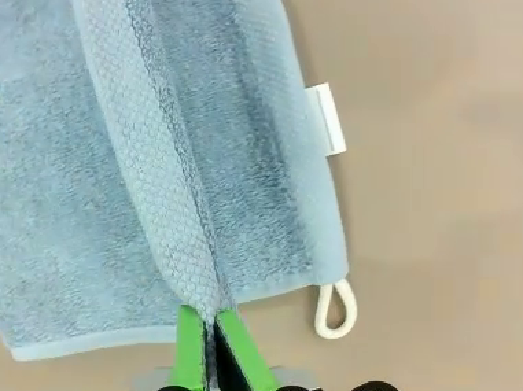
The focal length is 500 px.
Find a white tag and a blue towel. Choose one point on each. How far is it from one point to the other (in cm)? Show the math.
White tag: at (326, 117), depth ≈ 20.6 cm
Blue towel: at (133, 162), depth ≈ 18.4 cm
Offset across the image ≈ 8.0 cm
Depth offset = 20.6 − 18.4 = 2.2 cm
Total distance = √(offset across the image² + depth offset²) = √(8.0² + 2.2²) = 8.3 cm
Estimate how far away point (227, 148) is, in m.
0.21
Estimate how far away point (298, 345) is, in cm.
22.8
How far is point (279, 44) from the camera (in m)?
0.20
